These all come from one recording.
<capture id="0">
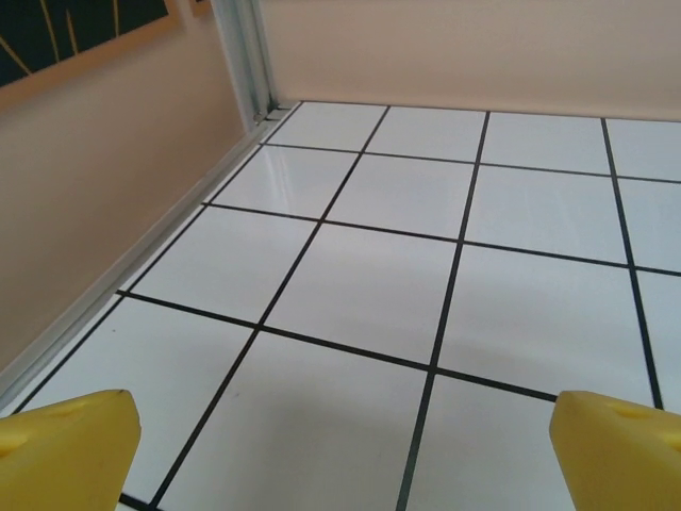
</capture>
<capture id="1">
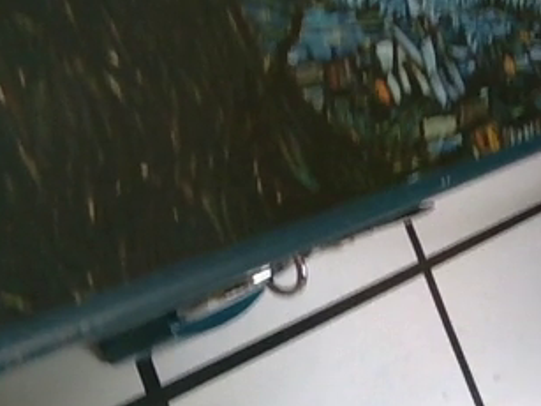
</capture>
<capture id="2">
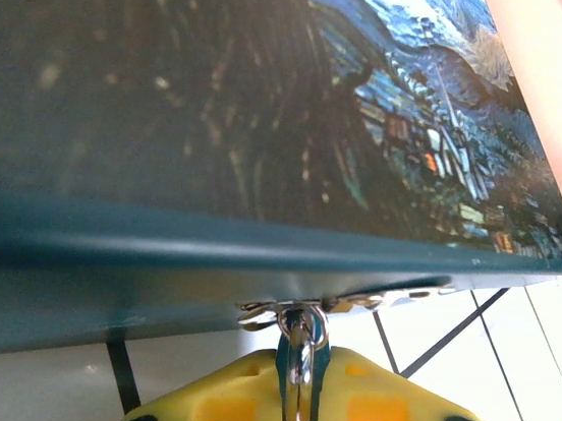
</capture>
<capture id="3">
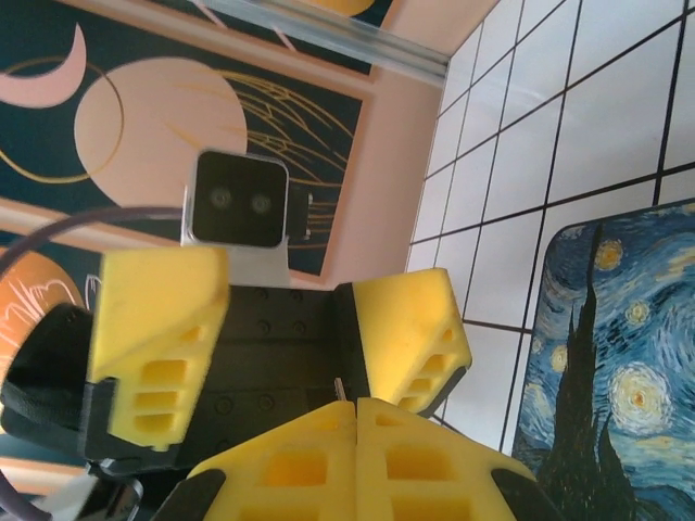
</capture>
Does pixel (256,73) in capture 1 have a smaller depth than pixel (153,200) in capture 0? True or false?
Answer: True
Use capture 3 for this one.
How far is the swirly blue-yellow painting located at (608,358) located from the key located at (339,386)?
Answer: 10.3 centimeters
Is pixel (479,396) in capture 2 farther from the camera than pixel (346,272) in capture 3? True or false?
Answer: False
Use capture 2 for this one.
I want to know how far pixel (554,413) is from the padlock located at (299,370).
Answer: 26.5 centimeters
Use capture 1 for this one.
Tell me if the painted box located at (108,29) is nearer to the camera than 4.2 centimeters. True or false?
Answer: False
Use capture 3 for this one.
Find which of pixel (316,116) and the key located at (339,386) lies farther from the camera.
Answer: Pixel (316,116)
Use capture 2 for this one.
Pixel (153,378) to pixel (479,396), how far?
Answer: 16.8 centimeters
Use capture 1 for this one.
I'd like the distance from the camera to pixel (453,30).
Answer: 10.6 centimeters
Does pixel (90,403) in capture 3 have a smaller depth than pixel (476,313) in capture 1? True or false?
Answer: True
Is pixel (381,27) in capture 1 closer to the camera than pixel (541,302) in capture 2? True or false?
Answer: True
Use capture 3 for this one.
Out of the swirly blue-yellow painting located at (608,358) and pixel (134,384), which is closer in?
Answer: Pixel (134,384)
